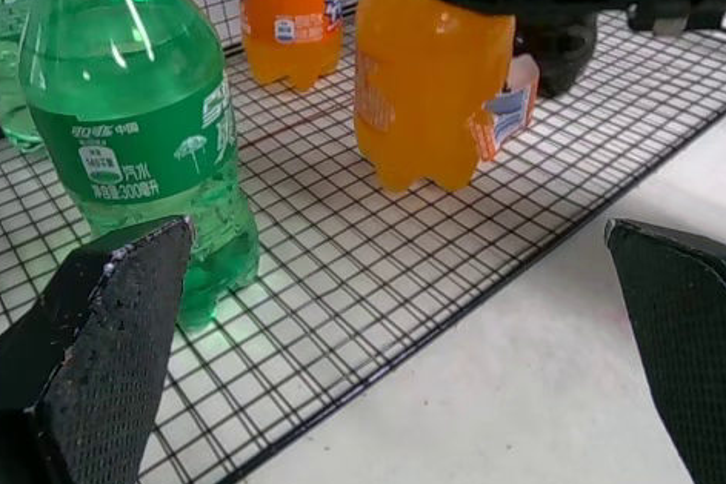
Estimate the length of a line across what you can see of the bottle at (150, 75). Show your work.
Actual span ≈ 6.0 cm
Opposite edges: (37, 125), (220, 46)
Span in the image = √((220 − 37)² + (125 − 46)²) = 199 px
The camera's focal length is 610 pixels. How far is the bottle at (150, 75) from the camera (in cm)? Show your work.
Depth = focal length × actual span / span in the image = 610 × 6.0 / 199 = 18.4 cm
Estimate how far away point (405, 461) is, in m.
0.190
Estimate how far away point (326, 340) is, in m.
0.229
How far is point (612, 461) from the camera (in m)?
0.187
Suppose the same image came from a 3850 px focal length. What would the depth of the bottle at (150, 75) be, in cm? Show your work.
Depth = focal length × actual span / span in the image = 3850 × 6.0 / 199 = 116.1 cm
